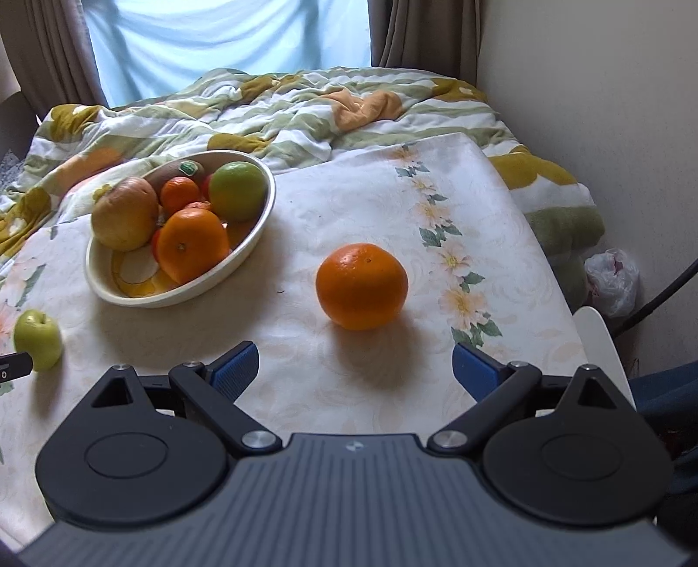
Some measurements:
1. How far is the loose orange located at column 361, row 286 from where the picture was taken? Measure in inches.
About 7.5 in
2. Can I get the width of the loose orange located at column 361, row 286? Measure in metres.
About 0.057 m
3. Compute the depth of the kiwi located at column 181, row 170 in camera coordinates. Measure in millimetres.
About 277 mm
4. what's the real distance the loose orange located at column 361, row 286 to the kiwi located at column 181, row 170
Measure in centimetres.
About 22.0 cm
